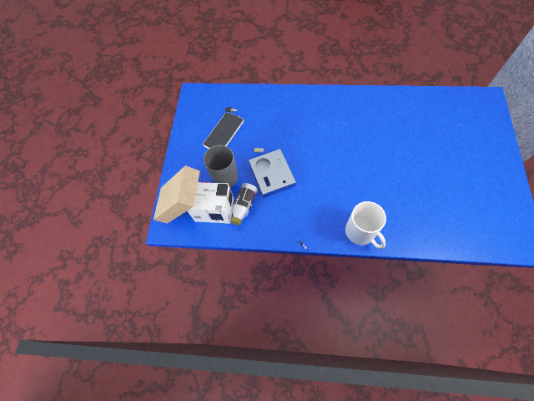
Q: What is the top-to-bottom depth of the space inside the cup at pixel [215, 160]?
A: ~12 cm
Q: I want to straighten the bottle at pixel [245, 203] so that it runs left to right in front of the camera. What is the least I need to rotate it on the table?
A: ~71°
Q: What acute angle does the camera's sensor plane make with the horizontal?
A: ~24°
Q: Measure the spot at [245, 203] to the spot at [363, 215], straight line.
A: ~34 cm
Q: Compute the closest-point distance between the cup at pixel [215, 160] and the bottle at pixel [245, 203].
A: ~3 cm
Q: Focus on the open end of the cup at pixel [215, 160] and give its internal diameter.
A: ~8 cm
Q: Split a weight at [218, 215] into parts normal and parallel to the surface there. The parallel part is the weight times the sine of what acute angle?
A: ~90°
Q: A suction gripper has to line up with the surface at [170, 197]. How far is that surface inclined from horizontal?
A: ~50°
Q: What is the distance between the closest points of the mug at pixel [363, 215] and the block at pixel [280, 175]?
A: ~19 cm
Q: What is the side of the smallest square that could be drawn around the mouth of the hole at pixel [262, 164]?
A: ~5 cm
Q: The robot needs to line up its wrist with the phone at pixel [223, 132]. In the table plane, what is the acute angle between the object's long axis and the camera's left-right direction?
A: ~61°
